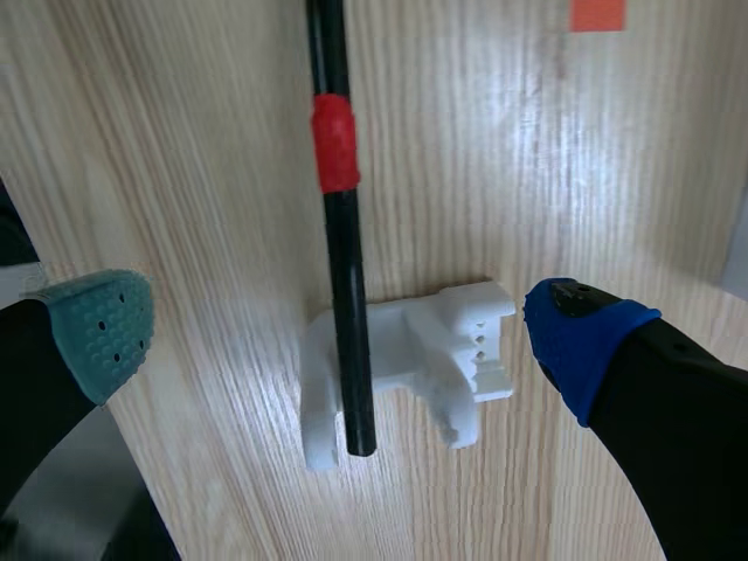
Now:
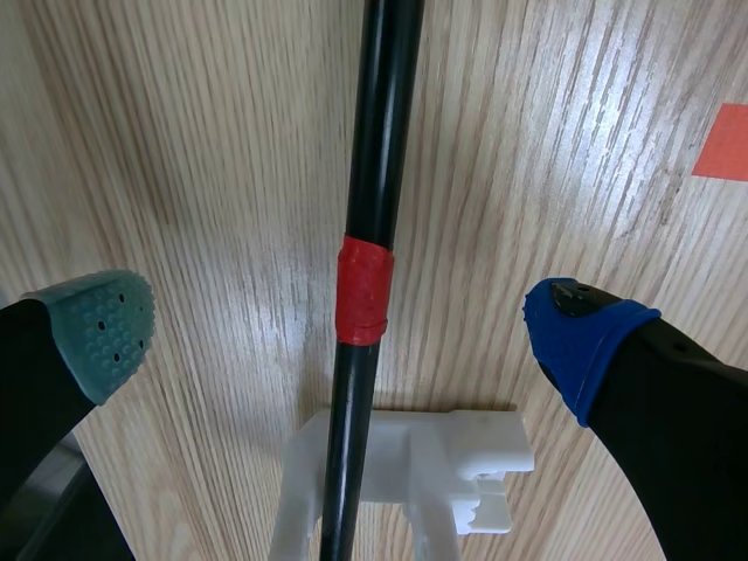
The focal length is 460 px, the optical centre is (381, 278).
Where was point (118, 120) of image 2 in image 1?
[122, 59]
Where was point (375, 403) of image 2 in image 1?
[369, 297]
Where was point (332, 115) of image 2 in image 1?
[289, 26]
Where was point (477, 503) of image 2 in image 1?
[475, 352]
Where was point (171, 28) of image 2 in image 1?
out of view
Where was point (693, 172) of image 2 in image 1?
[572, 29]
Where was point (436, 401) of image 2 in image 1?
[422, 284]
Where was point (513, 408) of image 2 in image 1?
[489, 279]
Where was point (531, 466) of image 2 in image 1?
[514, 310]
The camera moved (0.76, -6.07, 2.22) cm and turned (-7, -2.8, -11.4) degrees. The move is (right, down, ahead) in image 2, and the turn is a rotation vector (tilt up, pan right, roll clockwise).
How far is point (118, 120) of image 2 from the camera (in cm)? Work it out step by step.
Match in image 1: (122, 59)
Lens distortion: small
Corrected for the turn = (122, 59) rotated by (7, 2.8, 11.4) degrees = (188, -56)
Disparity in y = -56 - 120 = -176 px
Pixels from centre = -56 - 278 = -334 px
Depth = (focal length · move down - pixels from centre · move ahead) / disparity = (460 · (-6.07) - (-334) · 2.22) / (-176) = (-2792.2 - (-741.48)) / (-176) = -2050.72 / (-176) = 11.7 cm
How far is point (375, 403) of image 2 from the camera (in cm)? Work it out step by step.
Match in image 1: (369, 297)
Lens distortion: small
Corrected for the turn = (369, 297) rotated by (7, 2.8, 11.4) degrees = (393, 241)
Disparity in y = 241 - 403 = -162 px
Pixels from centre = 241 - 278 = -37 px
Depth = (focal length · move down - pixels from centre · move ahead) / disparity = (460 · (-6.07) - (-37) · 2.22) / (-162) = (-2792.2 - (-82.14)) / (-162) = -2710.06 / (-162) = 16.7 cm
